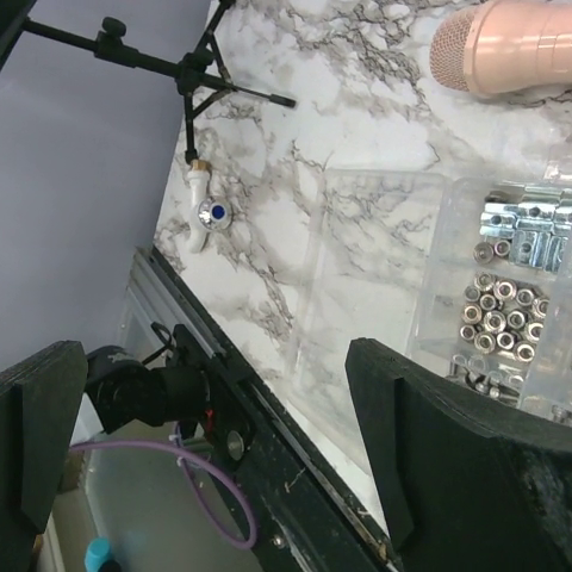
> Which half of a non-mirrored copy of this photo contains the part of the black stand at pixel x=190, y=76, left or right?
left
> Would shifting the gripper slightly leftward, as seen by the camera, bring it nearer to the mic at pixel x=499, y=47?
no
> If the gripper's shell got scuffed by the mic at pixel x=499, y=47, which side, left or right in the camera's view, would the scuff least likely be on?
left
